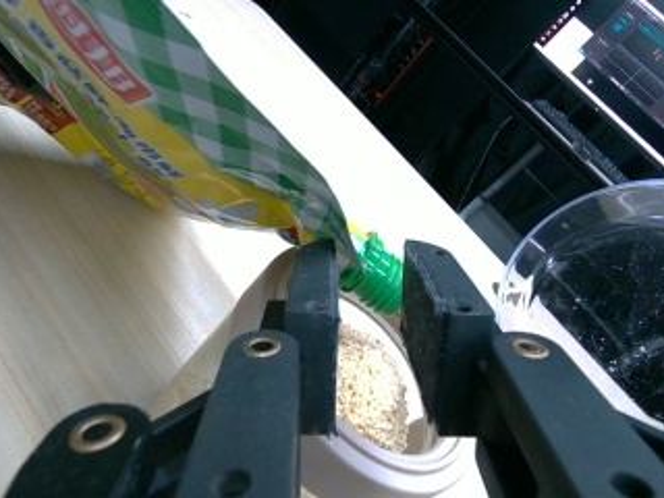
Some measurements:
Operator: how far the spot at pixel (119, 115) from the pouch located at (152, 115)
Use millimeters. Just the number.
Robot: 15
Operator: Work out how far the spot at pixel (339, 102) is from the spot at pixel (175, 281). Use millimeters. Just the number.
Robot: 427
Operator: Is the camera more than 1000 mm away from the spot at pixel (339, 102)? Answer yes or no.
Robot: no
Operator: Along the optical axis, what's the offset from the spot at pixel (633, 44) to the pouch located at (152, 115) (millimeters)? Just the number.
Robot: -1372
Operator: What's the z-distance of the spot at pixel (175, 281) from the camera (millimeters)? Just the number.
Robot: 226
